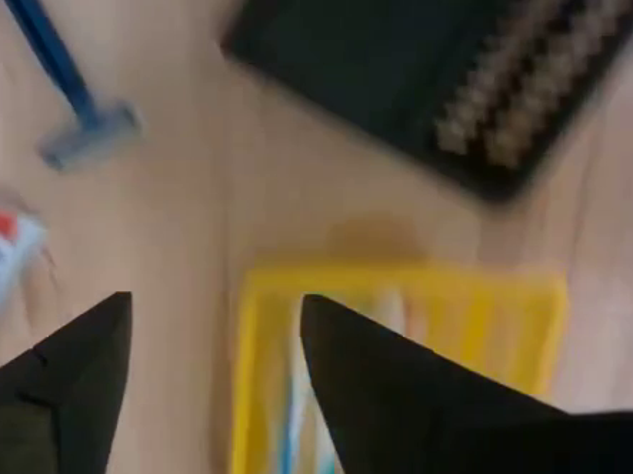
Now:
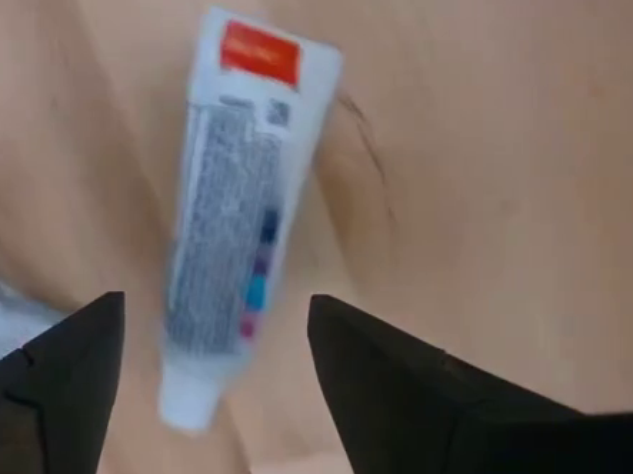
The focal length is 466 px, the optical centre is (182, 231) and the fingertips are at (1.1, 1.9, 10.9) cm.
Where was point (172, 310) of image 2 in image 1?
out of view
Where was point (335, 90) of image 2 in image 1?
[40, 245]
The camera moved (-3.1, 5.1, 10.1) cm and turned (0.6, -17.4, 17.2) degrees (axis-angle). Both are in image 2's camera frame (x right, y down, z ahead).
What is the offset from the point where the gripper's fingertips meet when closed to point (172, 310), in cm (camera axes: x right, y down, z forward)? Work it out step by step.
Same point in image 1: out of view, so can't triangulate
Depth by eye ≈ 11.1 cm
Right of the camera = (x - centre x) × depth / focal length = (172 - 182) × 11.1 / 466 = -0.2 cm
Down from the camera = (y - centre y) × depth / focal length = (310 - 231) × 11.1 / 466 = 1.9 cm
From the fingertips = (right, down, depth) - fingertips = (-0.2, 1.9, 11.1) - (1.1, 1.9, 10.9) = (-1.3, 0.0, 0.2) cm
If I closed now, would that point be between the fingertips? yes
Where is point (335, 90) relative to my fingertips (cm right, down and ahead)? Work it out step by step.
Same point in image 1: (40, 245)
Lens distortion: small
Without the rotation = (40, 245) rotated by (-0.6, 17.4, -17.2) degrees = (194, 268)
Parallax in y = 268 - 90 = 178 px
Pixels from centre = 268 - 231 = 37 px
Depth = (focal length × move down - pixels from centre × move ahead) / parallax = (466 × 5.1 - 37 × 10.1) / 178 = (2376.6 - 373.7) / 178 = 2002.9 / 178 = 11.3 cm
Right of the camera = (x - centre x) × depth / focal length = (335 - 182) × 11.3 / 466 = 3.7 cm
Down from the camera = (y - centre y) × depth / focal length = (90 - 231) × 11.3 / 466 = -3.4 cm
From the fingertips = (right, down, depth) - fingertips = (3.7, -3.4, 11.3) - (1.1, 1.9, 10.9) = (2.6, -5.3, 0.4) cm
If I closed now, would that point be between the fingertips? no
